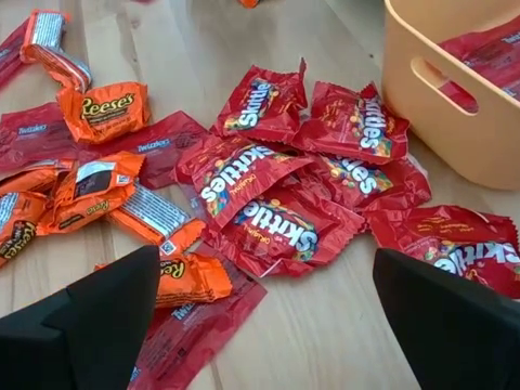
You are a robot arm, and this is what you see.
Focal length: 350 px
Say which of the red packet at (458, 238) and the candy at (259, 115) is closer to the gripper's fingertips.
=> That would be the red packet.
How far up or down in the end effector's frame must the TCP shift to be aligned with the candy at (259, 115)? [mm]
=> Shift 22 mm up.
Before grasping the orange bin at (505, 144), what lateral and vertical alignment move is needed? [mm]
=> Roughly 128 mm right and 18 mm up.
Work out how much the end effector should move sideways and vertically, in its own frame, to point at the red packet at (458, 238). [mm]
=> It's 114 mm right and 35 mm down.
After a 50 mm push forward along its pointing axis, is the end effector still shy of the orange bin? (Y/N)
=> Y.
